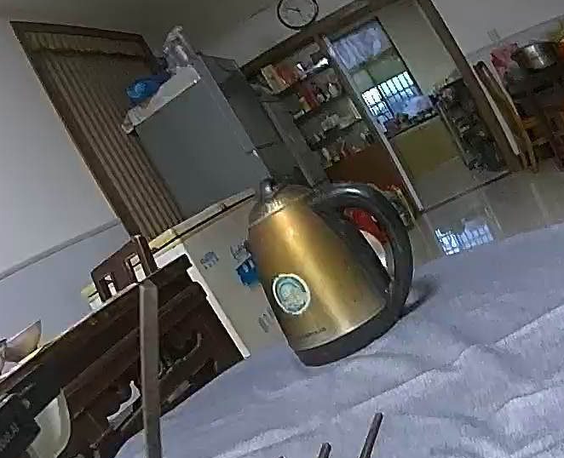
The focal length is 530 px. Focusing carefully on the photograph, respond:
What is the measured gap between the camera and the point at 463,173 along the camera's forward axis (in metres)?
4.82

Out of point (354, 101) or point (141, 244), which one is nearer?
point (141, 244)

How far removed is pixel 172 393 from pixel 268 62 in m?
4.32

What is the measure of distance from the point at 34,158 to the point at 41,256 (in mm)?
580

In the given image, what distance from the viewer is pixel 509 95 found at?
4.01 m

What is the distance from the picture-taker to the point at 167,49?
3225mm

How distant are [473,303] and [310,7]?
459.9cm

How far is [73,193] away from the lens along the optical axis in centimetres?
259.4

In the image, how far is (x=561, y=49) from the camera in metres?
3.48

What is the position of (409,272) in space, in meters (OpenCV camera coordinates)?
(0.152, 0.050, 0.616)

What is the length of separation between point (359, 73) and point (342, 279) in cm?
461.3

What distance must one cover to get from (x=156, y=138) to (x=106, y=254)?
100.7cm

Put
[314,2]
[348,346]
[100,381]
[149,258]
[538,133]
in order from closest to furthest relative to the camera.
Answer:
1. [348,346]
2. [100,381]
3. [149,258]
4. [538,133]
5. [314,2]

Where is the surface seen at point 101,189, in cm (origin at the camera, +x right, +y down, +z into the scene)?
(-99.4, -25.1, 280.7)

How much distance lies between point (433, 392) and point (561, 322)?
13.1 centimetres

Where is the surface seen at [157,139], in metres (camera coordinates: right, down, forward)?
(-0.791, -0.597, 3.282)

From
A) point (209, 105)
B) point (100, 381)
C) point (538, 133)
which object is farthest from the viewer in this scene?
point (538, 133)

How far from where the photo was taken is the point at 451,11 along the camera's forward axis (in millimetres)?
4302

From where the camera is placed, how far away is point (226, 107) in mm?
3115

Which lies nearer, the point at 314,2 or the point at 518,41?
the point at 518,41

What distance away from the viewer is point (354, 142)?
4.88 meters

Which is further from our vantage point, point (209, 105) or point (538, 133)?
point (538, 133)

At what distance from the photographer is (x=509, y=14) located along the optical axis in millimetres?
4149
